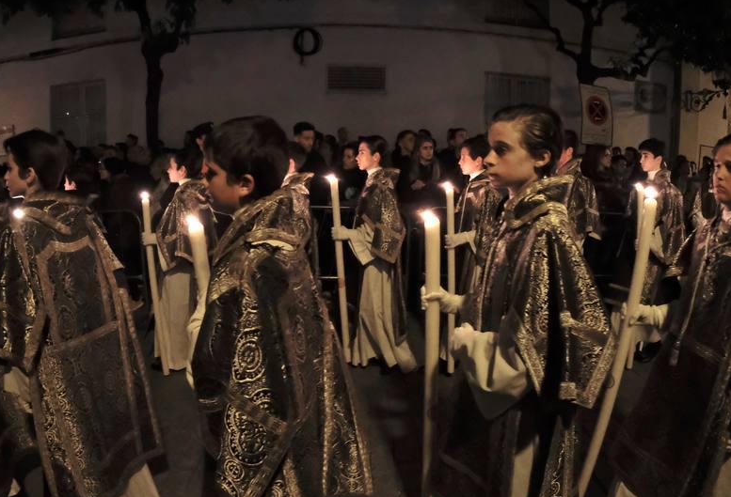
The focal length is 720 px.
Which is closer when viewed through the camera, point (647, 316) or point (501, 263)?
point (501, 263)

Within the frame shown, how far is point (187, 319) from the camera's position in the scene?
24.0ft

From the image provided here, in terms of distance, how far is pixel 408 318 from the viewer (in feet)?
30.8

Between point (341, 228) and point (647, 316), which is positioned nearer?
point (647, 316)

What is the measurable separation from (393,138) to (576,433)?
15.2 metres

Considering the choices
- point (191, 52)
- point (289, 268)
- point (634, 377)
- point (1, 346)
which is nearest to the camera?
point (289, 268)

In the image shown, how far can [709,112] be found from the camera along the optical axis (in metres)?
22.0

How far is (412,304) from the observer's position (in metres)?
9.55

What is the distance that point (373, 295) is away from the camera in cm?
711

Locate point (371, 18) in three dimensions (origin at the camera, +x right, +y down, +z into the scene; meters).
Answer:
(0.14, -5.64, 17.85)

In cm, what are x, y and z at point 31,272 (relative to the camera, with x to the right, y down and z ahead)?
(-178, 13, 381)

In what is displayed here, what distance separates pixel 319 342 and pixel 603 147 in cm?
888

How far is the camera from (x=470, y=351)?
2.99 metres

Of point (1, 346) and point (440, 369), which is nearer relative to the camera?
point (1, 346)

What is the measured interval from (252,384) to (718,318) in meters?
2.44

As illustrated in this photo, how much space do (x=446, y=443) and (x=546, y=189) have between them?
1386 millimetres

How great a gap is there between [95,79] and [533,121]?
1818 centimetres

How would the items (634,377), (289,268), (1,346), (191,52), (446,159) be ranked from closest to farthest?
(289,268), (1,346), (634,377), (446,159), (191,52)

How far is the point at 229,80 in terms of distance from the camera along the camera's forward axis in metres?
17.9

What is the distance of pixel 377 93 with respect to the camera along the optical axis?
18.1 metres

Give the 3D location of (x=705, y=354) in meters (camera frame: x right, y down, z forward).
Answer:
(1.76, 0.55, 3.70)

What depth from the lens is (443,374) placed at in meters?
7.10

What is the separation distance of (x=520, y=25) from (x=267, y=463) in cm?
1798
